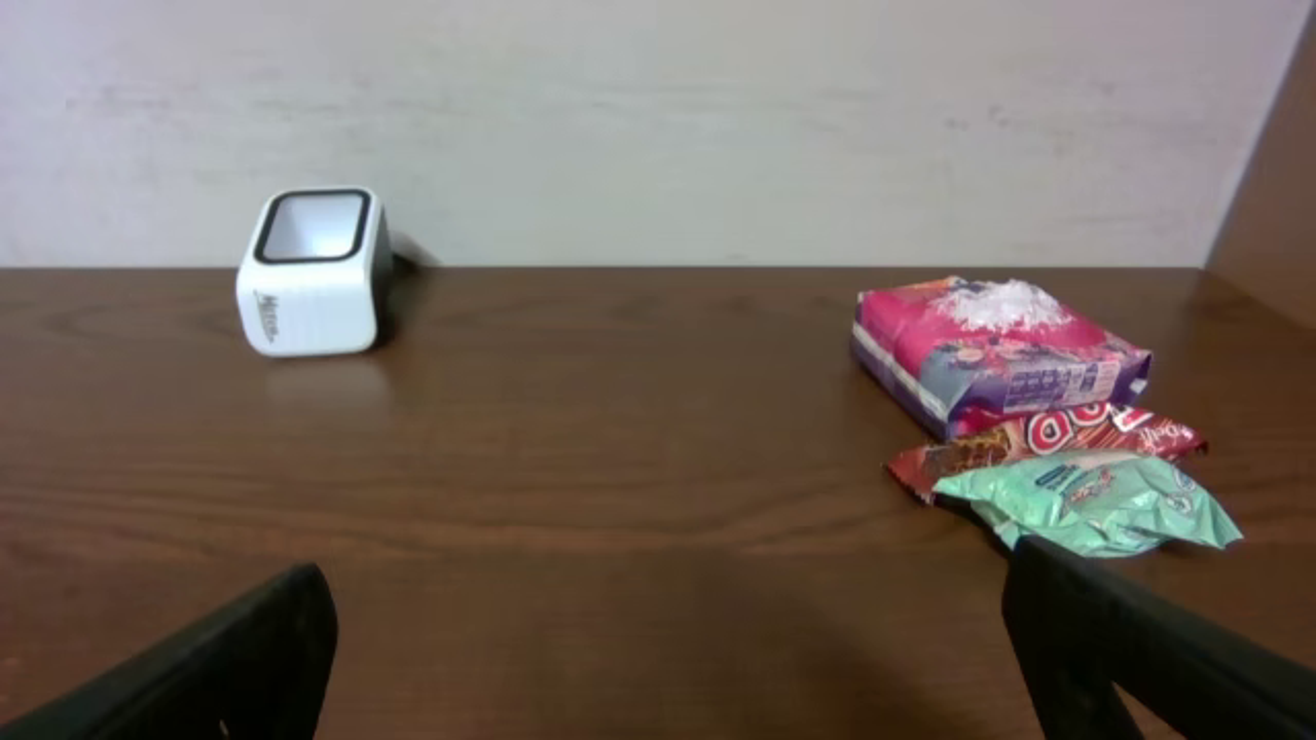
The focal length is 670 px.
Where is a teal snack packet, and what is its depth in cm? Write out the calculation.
Position in the image: (1107, 502)
Edge pixels: (971, 503), (1216, 503)
Span in the image = 1216 - 971 = 245 px
Actual span ~ 10.9 cm
Depth = focal length * actual span / span in the image = 670 * 10.9 / 245 = 29.8 cm
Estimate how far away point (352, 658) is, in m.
0.27
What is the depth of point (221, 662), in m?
0.07
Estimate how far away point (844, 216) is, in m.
0.60
